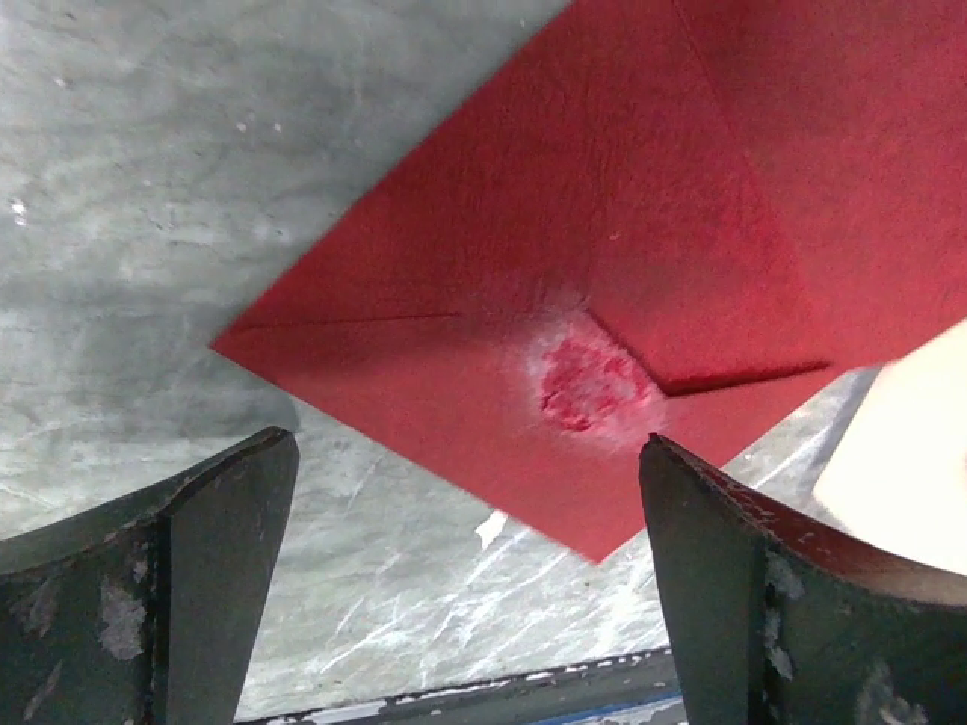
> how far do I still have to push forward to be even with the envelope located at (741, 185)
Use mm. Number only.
48
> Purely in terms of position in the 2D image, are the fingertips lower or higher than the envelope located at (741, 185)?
lower
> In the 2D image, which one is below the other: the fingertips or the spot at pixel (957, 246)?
the fingertips
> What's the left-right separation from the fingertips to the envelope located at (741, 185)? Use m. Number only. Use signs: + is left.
-0.063
